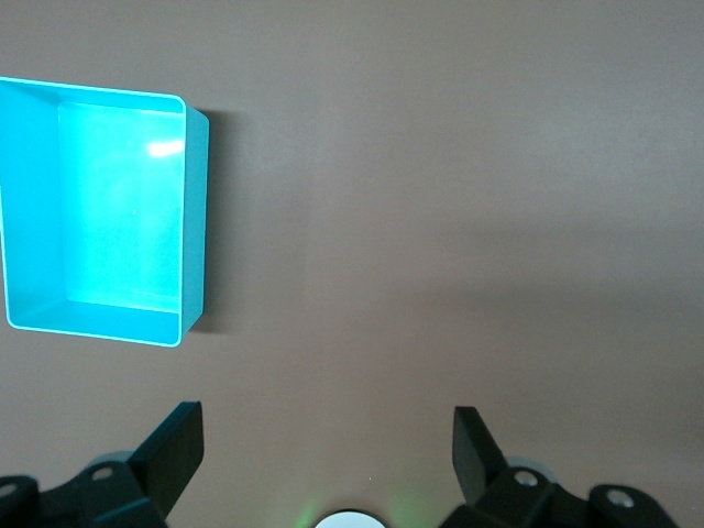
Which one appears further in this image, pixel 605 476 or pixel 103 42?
pixel 605 476

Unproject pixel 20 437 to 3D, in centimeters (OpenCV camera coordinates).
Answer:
(-57.2, 28.8, 72.3)

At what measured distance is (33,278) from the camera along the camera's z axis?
0.607 meters

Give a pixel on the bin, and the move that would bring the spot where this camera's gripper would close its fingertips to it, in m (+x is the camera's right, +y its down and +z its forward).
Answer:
[193, 209], offset (-0.209, -0.142, 0.409)

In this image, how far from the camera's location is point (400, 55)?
0.578 metres

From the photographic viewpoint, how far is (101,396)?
0.702 m

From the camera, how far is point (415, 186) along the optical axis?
61.4 cm

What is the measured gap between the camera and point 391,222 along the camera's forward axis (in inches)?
24.64

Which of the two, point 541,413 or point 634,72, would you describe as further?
point 541,413

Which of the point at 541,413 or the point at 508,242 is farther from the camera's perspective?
the point at 541,413

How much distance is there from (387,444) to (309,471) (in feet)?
0.464

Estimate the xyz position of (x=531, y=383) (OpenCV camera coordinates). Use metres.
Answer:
(0.279, 0.181, 0.670)

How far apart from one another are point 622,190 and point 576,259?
0.113 m

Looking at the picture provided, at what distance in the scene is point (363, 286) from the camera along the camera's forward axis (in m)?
0.647

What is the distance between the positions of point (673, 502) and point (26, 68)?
1.203 metres

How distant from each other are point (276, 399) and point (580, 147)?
59.4 centimetres

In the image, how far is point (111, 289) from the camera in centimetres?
66.3

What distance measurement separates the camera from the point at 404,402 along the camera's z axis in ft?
2.244
